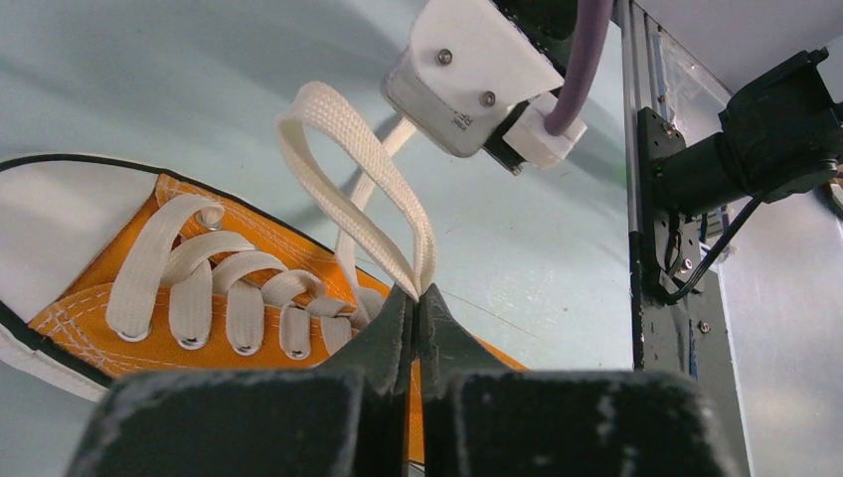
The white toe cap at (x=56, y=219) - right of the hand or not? no
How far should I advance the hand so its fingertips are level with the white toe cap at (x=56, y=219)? roughly 0.008 meters
